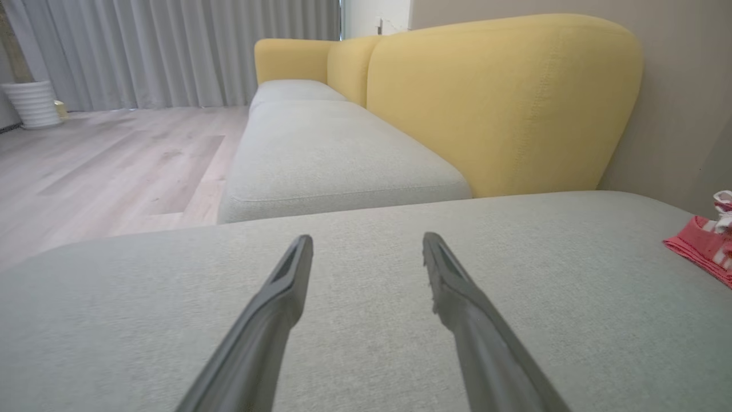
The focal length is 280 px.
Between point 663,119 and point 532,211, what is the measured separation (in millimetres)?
460

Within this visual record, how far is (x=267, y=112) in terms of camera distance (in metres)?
1.132

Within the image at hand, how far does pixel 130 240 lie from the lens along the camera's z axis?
35.0 cm

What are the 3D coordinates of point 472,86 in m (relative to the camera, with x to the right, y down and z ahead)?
(0.262, -0.326, 0.687)

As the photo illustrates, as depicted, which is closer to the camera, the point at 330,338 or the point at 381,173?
the point at 330,338

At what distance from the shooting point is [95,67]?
108.58 inches

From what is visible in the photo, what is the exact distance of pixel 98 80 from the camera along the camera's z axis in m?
2.817

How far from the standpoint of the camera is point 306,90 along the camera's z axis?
1809 mm

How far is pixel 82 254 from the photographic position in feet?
1.046

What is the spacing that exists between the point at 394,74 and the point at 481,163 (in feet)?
2.180

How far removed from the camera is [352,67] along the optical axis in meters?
1.656

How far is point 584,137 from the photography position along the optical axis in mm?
586

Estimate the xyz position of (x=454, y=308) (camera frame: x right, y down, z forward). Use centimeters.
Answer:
(2.4, 2.5, 7.7)

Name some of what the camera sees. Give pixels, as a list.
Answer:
- white pot [31, 103]
- garment [701, 246]

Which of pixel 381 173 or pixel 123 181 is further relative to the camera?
pixel 123 181

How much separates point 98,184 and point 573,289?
1.876 metres

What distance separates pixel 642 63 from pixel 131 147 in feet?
8.349

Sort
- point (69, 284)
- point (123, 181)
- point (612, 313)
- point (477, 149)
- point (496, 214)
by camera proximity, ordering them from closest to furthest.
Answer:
point (612, 313)
point (69, 284)
point (496, 214)
point (477, 149)
point (123, 181)
